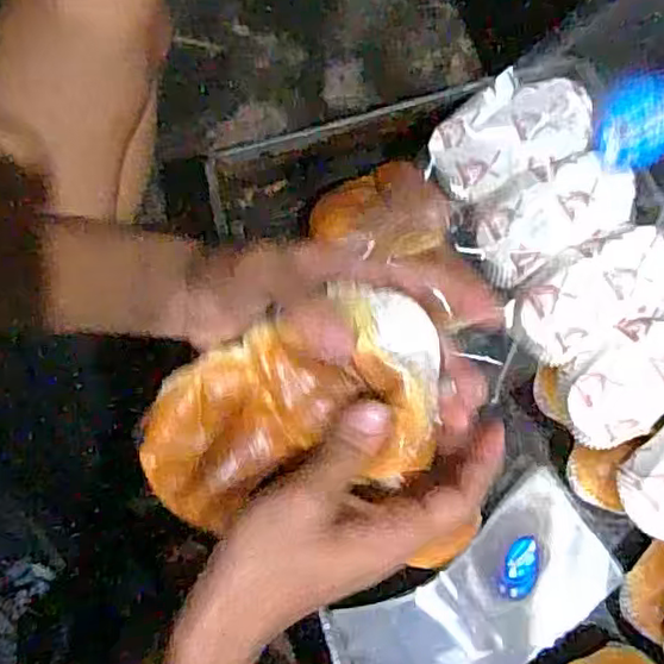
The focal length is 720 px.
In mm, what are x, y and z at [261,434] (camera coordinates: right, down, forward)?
(-31, 45, 319)

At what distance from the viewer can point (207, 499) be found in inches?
12.83

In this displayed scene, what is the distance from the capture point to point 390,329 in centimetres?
30.0

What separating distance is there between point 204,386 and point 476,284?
1.085 feet

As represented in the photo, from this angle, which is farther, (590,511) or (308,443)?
(590,511)

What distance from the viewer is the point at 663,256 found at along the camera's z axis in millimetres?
572

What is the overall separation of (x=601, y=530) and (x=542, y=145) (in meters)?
0.326

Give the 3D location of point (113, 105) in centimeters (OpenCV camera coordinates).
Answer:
(-15.8, -16.5, 52.8)

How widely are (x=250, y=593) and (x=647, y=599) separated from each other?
16.26 inches

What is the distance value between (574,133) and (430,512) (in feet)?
1.365

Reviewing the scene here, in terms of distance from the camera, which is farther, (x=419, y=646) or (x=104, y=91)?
(x=419, y=646)

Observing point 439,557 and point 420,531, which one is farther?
point 439,557

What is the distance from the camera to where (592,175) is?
57.7cm

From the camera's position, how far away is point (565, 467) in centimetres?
59.3

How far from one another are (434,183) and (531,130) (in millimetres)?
93

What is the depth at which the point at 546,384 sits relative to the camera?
1.978 feet

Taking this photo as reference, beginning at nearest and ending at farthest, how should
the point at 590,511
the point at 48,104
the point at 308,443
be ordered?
the point at 308,443 → the point at 48,104 → the point at 590,511

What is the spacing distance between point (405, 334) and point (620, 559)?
0.399m

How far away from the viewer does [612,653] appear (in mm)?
557

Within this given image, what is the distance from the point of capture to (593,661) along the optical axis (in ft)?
1.824

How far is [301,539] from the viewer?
282 mm

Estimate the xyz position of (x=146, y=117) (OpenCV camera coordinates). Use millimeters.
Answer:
(-140, -164, 551)

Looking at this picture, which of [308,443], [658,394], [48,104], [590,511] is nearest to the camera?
[308,443]
